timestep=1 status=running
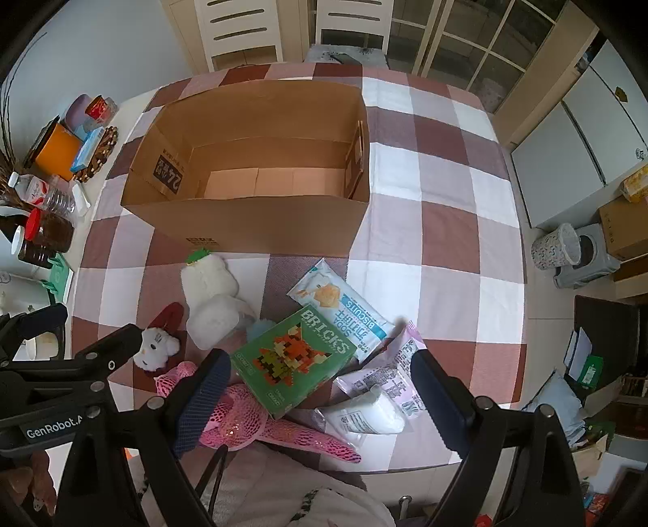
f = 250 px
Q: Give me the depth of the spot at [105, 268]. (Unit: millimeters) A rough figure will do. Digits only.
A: 336
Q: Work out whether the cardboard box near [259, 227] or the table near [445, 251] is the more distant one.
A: table
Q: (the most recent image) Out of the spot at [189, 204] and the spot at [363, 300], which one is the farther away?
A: spot at [363, 300]
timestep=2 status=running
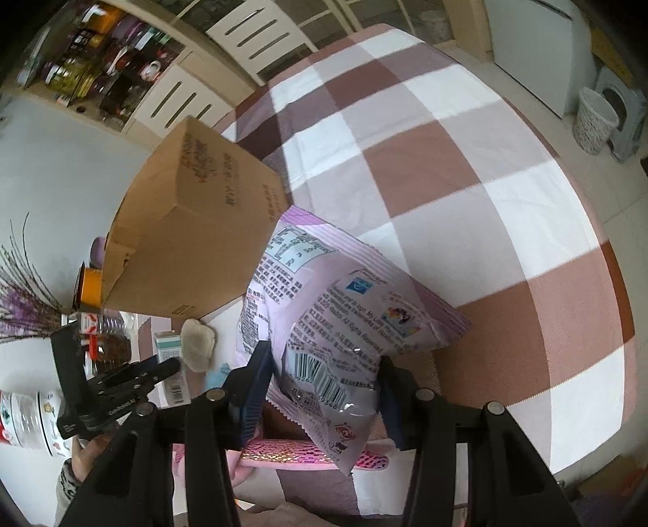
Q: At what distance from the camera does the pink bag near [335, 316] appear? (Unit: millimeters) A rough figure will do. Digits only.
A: 98
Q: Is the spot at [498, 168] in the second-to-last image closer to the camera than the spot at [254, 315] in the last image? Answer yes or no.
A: No.
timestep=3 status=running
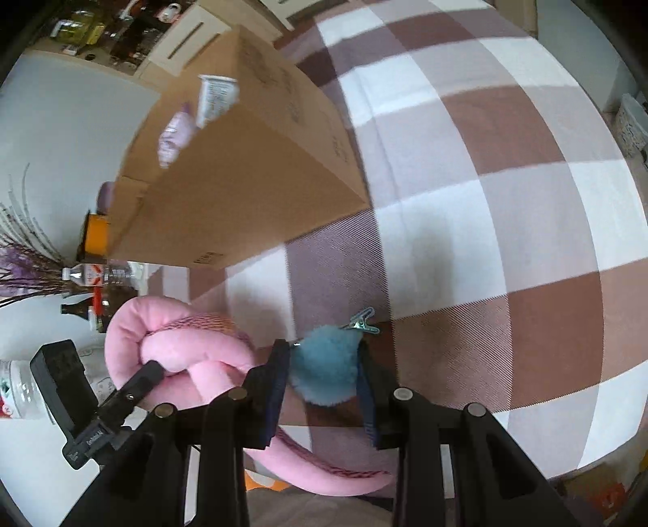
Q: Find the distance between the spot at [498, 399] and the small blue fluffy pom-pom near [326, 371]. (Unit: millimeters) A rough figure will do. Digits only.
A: 163
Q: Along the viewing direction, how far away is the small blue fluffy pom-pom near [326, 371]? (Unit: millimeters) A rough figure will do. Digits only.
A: 113
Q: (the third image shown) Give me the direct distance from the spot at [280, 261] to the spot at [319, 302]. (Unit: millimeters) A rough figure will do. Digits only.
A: 67
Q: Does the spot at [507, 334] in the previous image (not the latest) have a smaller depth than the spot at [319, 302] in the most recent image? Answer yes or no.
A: Yes.
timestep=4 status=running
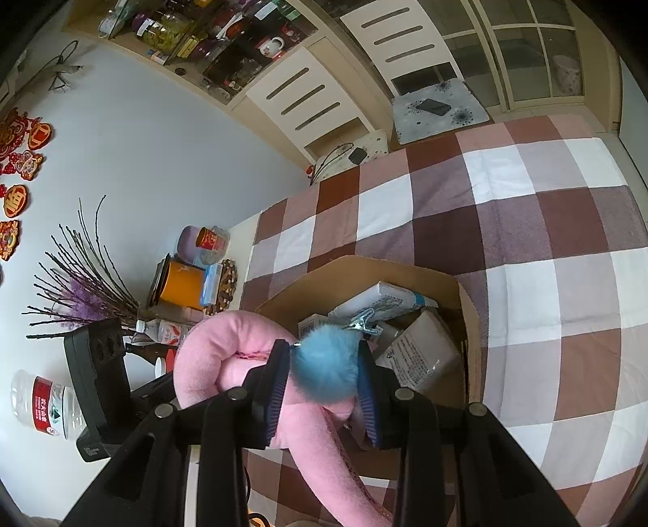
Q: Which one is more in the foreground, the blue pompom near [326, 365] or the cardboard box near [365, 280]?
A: blue pompom
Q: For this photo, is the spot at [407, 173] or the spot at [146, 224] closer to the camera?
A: spot at [407, 173]
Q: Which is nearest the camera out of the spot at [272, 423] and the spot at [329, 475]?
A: spot at [272, 423]
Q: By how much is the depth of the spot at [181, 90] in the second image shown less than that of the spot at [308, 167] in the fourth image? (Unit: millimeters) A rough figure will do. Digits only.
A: 580
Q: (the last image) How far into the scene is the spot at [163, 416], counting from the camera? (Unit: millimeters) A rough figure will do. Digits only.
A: 61
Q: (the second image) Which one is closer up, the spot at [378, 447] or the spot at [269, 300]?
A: spot at [269, 300]
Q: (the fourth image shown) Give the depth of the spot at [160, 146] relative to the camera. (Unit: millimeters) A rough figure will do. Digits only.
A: 730
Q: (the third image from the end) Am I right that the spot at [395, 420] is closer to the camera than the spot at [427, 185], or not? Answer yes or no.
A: Yes.
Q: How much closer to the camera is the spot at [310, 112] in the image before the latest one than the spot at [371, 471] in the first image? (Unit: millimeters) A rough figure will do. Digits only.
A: 118
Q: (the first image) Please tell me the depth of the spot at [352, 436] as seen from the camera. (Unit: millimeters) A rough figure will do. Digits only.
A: 293
